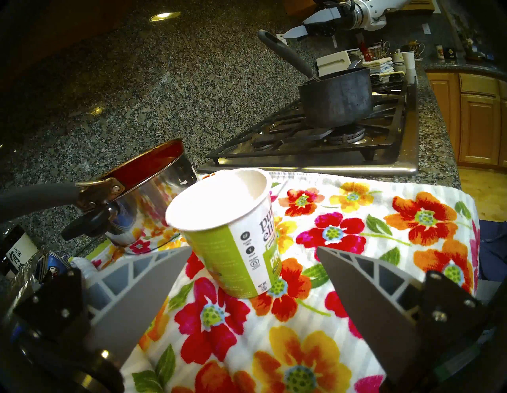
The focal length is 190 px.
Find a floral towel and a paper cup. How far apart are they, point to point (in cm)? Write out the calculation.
Floral towel: pixel (289, 339), depth ≈ 12.8 cm
Paper cup: pixel (228, 224), depth ≈ 11.6 cm
Gap in the image plane ≈ 9.5 cm
Depth gap = 12.8 - 11.6 = 1.2 cm
Total distance = √(gap in the image plane² + depth gap²) = √(9.5² + 1.2²) = 9.6 cm
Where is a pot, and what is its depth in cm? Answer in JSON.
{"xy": [124, 205], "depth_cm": 23.8}
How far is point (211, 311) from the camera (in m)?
0.167
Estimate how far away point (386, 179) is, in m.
0.239
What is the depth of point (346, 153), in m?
0.319
